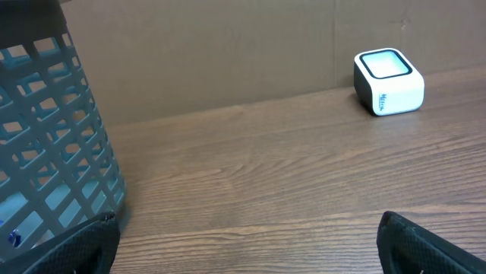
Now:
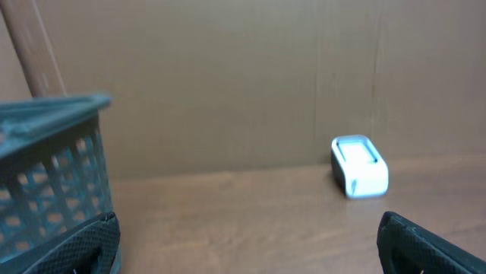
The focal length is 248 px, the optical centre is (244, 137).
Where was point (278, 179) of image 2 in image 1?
[293, 106]
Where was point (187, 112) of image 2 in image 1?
[185, 39]
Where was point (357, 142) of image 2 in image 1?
[385, 55]
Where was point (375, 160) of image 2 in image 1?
[408, 72]
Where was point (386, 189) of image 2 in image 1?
[421, 103]
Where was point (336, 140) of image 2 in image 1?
[360, 55]
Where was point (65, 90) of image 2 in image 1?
hidden
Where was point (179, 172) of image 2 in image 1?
[186, 110]
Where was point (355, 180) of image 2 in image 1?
[383, 95]
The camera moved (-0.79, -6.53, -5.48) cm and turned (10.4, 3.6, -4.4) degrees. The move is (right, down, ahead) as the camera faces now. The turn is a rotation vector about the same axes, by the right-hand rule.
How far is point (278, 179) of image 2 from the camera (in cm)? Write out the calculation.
Same point in image 1: (293, 106)
Lens distortion: small
With the camera's turn undone = (293, 106) rotated by (-10.4, -3.6, 4.4) degrees = (277, 154)
Disparity in y = 154 - 179 = -25 px
Pixels from centre = 154 - 137 = 17 px
Depth = (focal length * move down - pixels from centre * move ahead) / disparity = (248 * (-6.53) - 17 * (-5.48)) / (-25) = (-1619.44 - (-93.16)) / (-25) = -1526.28 / (-25) = 61.1 cm
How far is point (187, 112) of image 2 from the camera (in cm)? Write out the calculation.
Same point in image 1: (185, 39)
Lens distortion: small
With the camera's turn undone = (185, 39) rotated by (-10.4, -3.6, 4.4) degrees = (178, 82)
Disparity in y = 82 - 112 = -30 px
Pixels from centre = 82 - 137 = -55 px
Depth = (focal length * move down - pixels from centre * move ahead) / disparity = (248 * (-6.53) - (-55) * (-5.48)) / (-30) = (-1619.44 - 301.4) / (-30) = -1920.84 / (-30) = 64.0 cm
